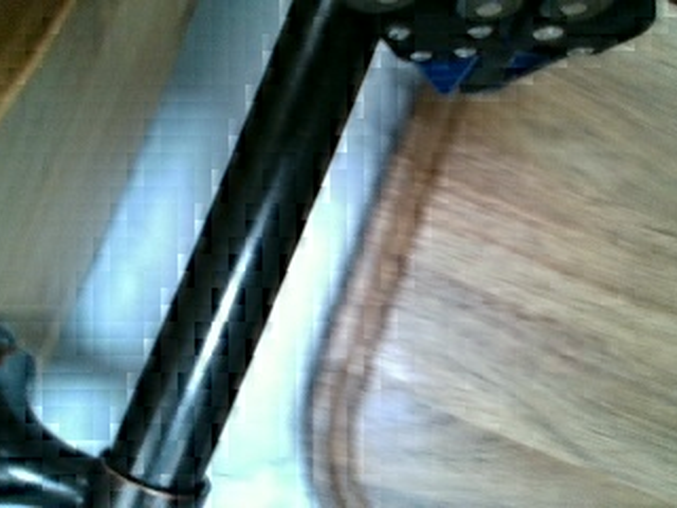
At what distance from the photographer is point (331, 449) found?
21.4 cm

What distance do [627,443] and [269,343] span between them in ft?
0.405

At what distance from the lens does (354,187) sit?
0.225 meters

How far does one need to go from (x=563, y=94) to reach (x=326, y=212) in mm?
90

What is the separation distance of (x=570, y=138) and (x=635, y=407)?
9.2cm

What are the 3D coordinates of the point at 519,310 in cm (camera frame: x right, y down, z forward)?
(6.0, 1.9, 21.9)

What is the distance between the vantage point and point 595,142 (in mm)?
223

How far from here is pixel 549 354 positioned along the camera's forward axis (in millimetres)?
219

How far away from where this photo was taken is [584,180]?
22.2cm

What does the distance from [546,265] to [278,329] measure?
9.3 cm

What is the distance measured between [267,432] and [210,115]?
0.357 feet

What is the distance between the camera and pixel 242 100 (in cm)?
22.0

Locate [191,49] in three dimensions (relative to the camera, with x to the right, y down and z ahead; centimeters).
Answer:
(-4.9, -6.9, 21.9)

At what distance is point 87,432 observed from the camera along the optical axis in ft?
0.694

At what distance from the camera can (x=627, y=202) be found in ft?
0.730

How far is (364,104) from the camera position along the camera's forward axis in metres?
0.226

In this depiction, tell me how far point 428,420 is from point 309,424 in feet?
0.128

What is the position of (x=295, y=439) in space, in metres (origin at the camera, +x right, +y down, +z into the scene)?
(-0.015, 0.063, 0.221)
